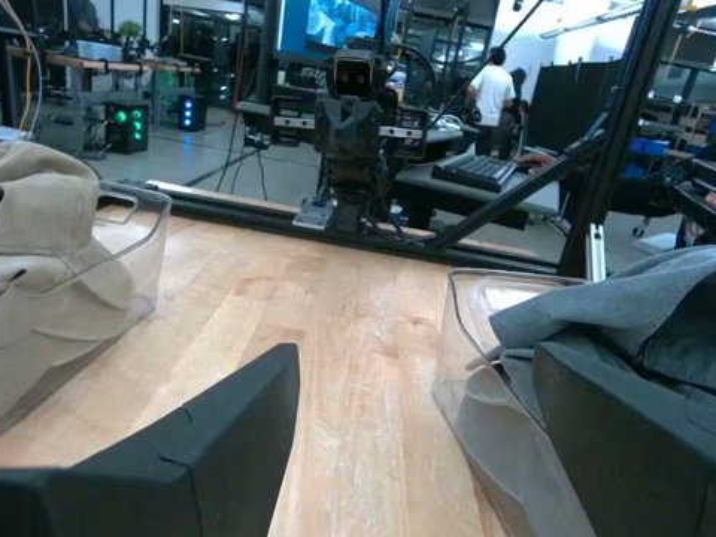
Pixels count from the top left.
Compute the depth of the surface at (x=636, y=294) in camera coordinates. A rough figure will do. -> I'd say 11in.
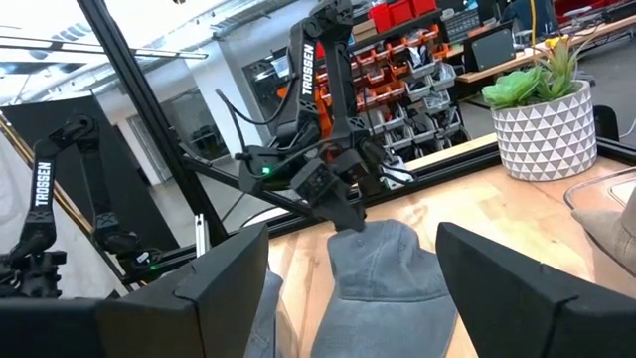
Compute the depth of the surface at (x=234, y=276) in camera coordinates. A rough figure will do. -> I'd say 3in.
